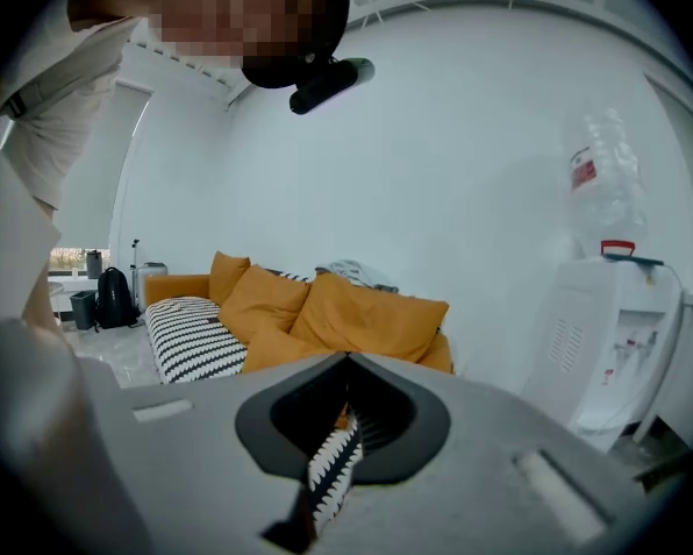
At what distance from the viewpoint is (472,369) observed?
52.2 cm

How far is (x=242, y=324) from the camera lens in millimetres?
710

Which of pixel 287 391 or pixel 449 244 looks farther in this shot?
pixel 449 244

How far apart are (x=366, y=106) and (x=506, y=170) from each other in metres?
0.464

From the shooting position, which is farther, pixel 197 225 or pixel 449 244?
pixel 197 225

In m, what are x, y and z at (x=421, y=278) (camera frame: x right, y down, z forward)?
(0.239, 0.005, 0.534)

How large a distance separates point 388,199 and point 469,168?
0.250 meters

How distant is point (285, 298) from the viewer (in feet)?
2.293

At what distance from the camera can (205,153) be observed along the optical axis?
0.942m

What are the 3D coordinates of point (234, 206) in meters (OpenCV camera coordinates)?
(-0.668, -0.411, 0.897)

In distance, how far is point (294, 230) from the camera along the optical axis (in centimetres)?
72.1

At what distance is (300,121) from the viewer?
547 mm

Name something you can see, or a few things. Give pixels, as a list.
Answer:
- water dispenser (609, 344)
- patterned fabric (334, 465)
- backpack (113, 296)

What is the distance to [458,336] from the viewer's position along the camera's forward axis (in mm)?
526

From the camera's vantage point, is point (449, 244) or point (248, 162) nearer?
point (449, 244)

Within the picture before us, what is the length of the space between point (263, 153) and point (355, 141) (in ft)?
1.634

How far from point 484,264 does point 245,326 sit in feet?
2.978

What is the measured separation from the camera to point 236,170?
817 mm
